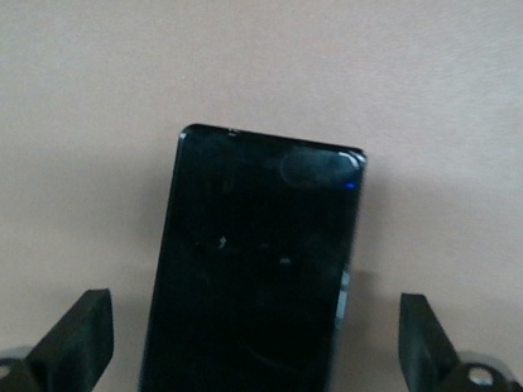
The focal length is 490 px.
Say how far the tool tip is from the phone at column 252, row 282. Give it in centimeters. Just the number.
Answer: 0.8
